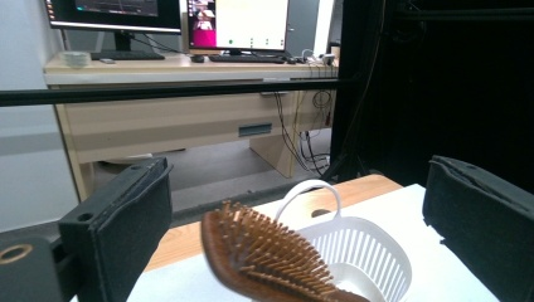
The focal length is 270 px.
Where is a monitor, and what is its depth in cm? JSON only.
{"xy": [236, 27], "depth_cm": 163.1}
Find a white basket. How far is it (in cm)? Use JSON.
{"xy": [364, 256], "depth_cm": 32.8}
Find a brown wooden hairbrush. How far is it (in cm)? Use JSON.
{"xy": [266, 262], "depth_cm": 19.1}
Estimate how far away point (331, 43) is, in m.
4.939
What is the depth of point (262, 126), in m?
1.620
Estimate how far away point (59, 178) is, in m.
1.167
